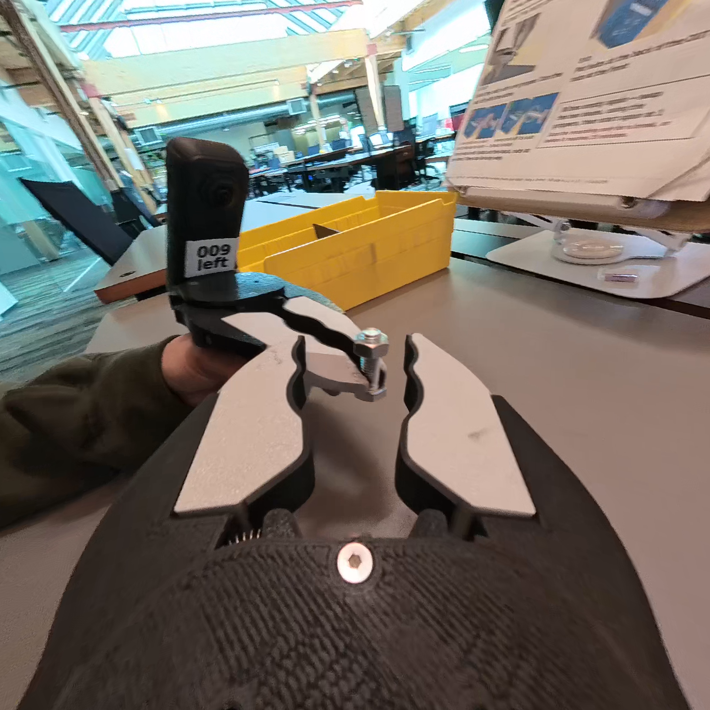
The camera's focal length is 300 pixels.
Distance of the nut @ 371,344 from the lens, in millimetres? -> Maybe 140 mm.
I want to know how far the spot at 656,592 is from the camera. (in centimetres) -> 12.9 cm, roughly.
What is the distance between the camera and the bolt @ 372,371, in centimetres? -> Roughly 15.1 cm from the viewpoint.
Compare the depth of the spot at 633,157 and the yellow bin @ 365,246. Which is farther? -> That would be the yellow bin @ 365,246.
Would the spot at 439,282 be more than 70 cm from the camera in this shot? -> No.
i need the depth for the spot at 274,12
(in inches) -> About 194.7 in from the camera.
